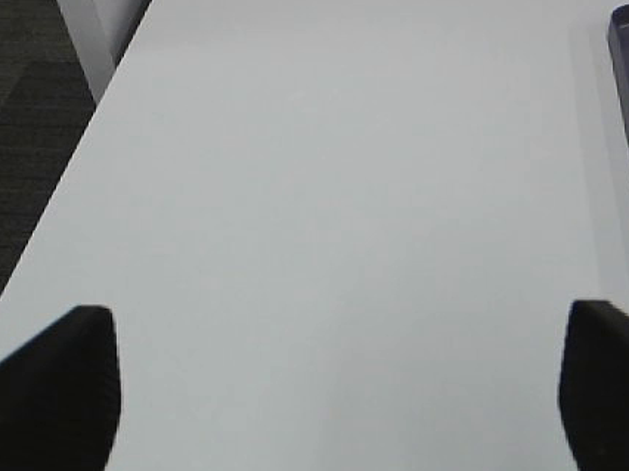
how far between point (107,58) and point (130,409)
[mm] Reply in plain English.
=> Somewhere around 301 mm.
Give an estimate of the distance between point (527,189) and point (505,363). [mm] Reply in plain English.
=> Looks like 122 mm.
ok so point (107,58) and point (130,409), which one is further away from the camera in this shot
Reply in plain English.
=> Farther: point (107,58)
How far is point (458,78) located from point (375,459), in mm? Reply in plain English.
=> 282 mm or so.
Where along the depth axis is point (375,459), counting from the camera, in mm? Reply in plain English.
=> The camera is 366 mm from point (375,459).
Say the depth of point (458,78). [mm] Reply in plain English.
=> Close to 523 mm.
